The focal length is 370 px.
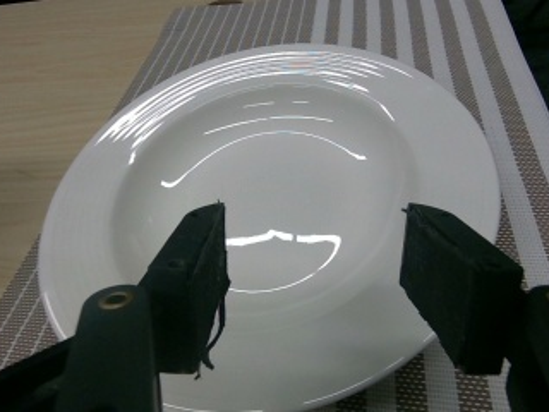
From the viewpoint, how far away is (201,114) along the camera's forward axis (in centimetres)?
23.6

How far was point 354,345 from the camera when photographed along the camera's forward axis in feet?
0.430

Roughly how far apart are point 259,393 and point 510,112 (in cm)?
21.3

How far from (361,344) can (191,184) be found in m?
0.138

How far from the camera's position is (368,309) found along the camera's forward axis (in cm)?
14.3

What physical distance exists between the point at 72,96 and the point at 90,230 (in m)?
0.197

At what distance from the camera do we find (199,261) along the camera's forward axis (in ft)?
0.243

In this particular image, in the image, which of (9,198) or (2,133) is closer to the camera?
(9,198)

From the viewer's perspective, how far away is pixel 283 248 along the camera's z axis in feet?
0.618

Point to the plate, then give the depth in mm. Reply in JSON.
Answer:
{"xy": [280, 170], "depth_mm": 220}

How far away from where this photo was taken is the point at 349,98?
0.217m

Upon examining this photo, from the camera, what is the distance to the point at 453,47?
0.890ft

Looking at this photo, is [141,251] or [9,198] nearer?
[141,251]

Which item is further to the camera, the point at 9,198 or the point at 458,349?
the point at 9,198

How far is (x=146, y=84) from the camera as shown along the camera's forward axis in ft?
1.038

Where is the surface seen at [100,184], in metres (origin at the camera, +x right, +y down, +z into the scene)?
(-0.094, -0.012, 0.204)

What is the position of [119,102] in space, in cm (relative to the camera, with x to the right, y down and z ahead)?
(-12.7, -8.5, 30.8)

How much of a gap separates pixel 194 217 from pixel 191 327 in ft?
0.099
